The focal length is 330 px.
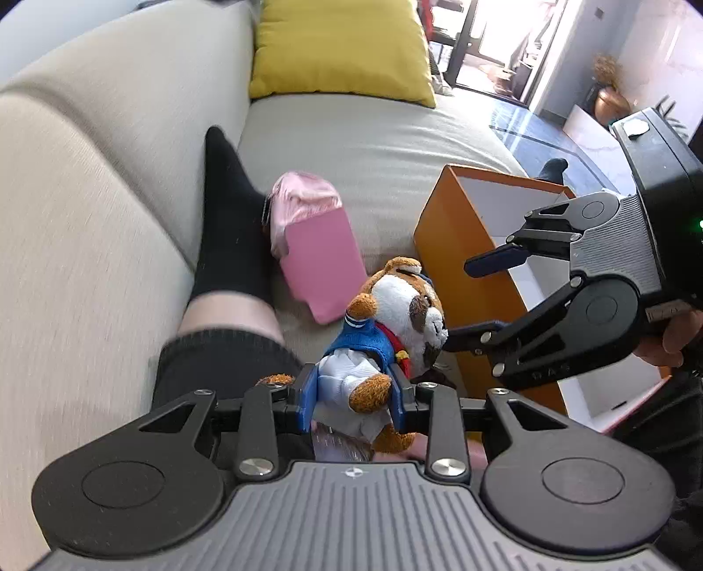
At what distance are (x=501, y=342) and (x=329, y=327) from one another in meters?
0.155

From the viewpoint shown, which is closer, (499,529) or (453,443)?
(499,529)

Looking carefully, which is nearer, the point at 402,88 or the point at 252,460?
the point at 252,460

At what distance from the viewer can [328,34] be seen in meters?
0.535

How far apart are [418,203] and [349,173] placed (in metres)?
0.101

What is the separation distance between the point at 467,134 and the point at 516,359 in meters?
0.578

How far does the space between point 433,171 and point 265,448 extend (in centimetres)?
47.2

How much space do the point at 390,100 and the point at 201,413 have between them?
0.697m

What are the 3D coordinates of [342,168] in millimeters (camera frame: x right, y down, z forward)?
(-10, -168, 429)

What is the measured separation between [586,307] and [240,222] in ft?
0.958

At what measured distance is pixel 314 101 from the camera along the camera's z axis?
0.548 meters

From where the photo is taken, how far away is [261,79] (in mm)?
528

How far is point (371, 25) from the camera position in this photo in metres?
0.555

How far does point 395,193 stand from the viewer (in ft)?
1.352

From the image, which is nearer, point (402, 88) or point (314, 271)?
point (314, 271)

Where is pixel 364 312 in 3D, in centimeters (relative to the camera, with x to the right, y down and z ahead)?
(0.7, 1.0, 15.7)

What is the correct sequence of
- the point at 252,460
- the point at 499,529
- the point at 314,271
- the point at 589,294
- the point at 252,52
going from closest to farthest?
the point at 499,529
the point at 252,460
the point at 589,294
the point at 314,271
the point at 252,52

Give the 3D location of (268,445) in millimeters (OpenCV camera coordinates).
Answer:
(-19, 35, 68)

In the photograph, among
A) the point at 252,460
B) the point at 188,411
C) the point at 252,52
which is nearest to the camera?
the point at 252,460

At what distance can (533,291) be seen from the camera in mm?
365

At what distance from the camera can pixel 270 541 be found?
40mm

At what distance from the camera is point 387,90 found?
59.9cm

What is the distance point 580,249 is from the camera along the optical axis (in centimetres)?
16.3
